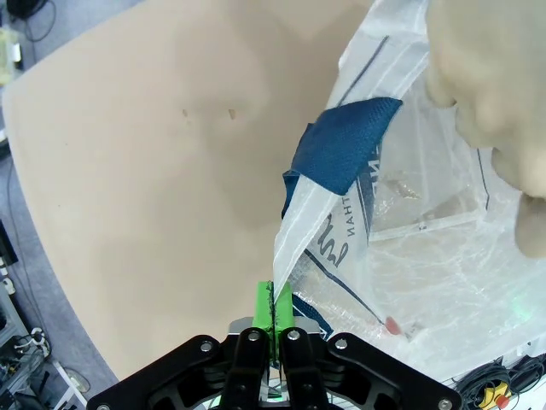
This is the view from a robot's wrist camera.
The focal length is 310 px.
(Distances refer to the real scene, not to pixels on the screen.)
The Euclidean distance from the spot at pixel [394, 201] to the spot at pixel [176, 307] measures 34 centimetres.
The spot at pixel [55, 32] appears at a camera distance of 106 centimetres.
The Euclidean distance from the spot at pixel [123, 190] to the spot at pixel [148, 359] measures 30 centimetres.
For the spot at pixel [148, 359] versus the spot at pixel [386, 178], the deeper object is the spot at pixel [148, 359].
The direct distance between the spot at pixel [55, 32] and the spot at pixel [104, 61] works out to 140 centimetres.
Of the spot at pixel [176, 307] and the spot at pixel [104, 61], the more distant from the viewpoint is the spot at pixel [176, 307].
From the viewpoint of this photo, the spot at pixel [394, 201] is 36 centimetres away.
